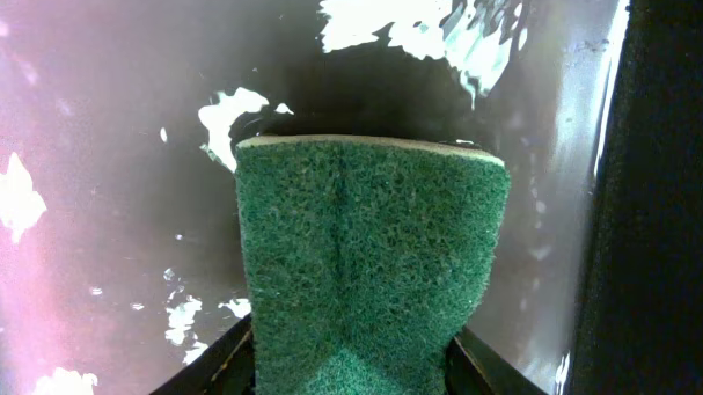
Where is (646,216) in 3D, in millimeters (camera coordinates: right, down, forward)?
(72, 5, 91)

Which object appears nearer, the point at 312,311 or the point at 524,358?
the point at 312,311

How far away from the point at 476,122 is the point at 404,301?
0.05 meters

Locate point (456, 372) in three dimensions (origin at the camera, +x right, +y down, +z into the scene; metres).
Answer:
(0.021, 0.035, 0.075)

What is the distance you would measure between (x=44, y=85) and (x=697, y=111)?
5.94 inches

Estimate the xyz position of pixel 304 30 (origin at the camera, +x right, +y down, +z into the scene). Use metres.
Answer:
(-0.012, -0.041, 0.091)

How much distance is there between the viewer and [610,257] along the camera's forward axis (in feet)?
0.34

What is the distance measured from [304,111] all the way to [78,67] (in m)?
0.06

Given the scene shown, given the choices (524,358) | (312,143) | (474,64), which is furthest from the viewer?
(524,358)

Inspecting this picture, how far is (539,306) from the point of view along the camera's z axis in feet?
0.37

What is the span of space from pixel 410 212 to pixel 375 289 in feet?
0.06

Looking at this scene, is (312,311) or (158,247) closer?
(312,311)

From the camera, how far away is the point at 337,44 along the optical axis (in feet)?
0.30

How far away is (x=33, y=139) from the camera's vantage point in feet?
0.31

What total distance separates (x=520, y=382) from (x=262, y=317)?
0.05 metres

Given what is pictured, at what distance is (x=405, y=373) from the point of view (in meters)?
0.08

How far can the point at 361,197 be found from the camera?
73mm

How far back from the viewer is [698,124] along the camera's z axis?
0.08m

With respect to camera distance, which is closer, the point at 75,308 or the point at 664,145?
the point at 664,145

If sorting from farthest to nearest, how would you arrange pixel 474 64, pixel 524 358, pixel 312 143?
pixel 524 358
pixel 474 64
pixel 312 143

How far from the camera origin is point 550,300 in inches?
4.41

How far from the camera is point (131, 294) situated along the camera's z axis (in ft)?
0.35

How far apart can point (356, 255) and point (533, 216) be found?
5.9cm
